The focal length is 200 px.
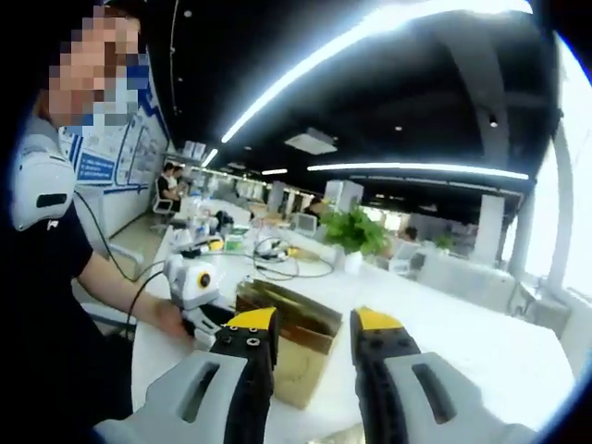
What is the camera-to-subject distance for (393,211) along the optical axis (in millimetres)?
5280

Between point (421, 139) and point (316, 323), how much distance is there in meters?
3.796

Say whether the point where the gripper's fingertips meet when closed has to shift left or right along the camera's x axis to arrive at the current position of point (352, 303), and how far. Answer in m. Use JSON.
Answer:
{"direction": "right", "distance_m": 0.125}

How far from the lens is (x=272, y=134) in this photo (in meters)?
4.424

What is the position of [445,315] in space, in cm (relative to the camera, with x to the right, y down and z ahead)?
(50.7, 35.7, 55.5)

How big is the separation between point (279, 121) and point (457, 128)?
11.268 feet

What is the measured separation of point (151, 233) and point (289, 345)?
418.9 centimetres

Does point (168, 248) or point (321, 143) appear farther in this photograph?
point (321, 143)

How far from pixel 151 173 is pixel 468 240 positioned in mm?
8860

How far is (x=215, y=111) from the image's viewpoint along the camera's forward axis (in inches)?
140.64

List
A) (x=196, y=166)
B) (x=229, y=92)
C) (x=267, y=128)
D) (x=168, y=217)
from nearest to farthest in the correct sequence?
(x=229, y=92)
(x=168, y=217)
(x=267, y=128)
(x=196, y=166)

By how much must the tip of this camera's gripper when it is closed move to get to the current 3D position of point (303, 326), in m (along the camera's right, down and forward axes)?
(-0.019, 0.054, 0.057)

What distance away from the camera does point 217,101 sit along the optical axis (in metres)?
3.176

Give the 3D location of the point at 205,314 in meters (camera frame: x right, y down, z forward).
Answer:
(-0.158, 0.138, 0.240)

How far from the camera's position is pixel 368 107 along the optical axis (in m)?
2.651

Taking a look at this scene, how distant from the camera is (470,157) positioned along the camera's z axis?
108.53 inches

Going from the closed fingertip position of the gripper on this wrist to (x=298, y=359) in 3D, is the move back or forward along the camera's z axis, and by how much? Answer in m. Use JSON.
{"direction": "forward", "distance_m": 0.060}

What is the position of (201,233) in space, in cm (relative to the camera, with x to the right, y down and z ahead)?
(-50.2, 5.4, 79.4)

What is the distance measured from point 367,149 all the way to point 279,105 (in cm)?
212.8

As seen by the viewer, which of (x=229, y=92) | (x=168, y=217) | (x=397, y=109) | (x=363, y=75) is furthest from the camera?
(x=168, y=217)

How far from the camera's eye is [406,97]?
2112mm

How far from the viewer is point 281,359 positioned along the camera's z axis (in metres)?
0.196

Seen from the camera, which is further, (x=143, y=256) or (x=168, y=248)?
(x=143, y=256)

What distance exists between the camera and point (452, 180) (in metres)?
4.139

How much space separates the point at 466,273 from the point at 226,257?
1.261 m

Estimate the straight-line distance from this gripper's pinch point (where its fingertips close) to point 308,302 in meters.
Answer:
0.086
